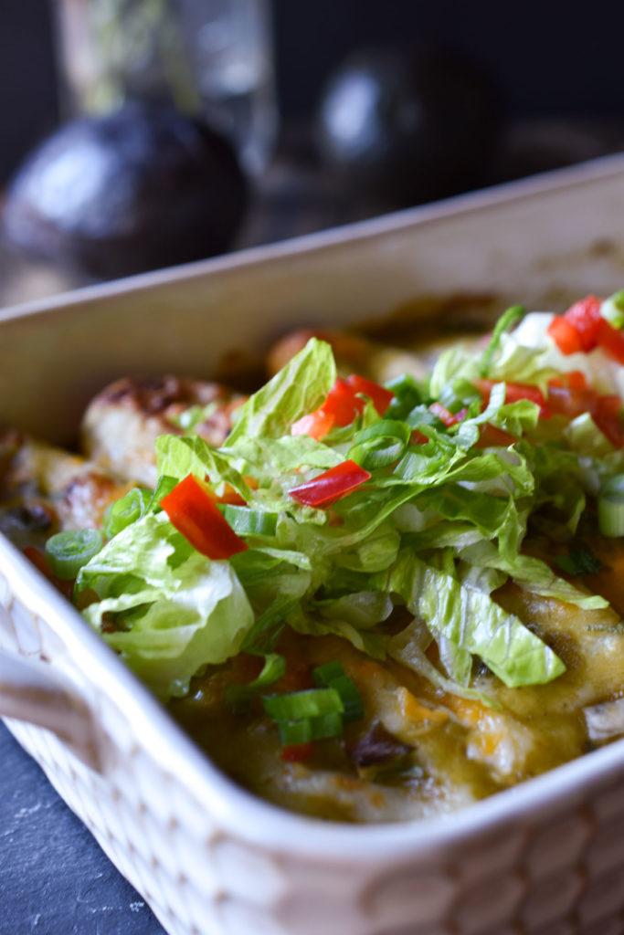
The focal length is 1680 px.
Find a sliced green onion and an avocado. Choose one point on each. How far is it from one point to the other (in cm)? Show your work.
Sliced green onion: at (302, 704), depth ≈ 37.3 cm
Avocado: at (407, 124), depth ≈ 78.3 cm
Offset across the image ≈ 21.8 cm
Depth offset = 78.3 - 37.3 = 41.0 cm
Total distance = √(offset across the image² + depth offset²) = √(21.8² + 41.0²) = 46.4 cm
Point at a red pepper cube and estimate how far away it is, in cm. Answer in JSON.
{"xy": [201, 520], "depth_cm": 39.0}
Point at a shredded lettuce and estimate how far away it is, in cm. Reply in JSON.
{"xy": [164, 604], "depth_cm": 38.0}
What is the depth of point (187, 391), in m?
0.538
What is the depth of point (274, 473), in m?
0.415
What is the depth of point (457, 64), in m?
0.797
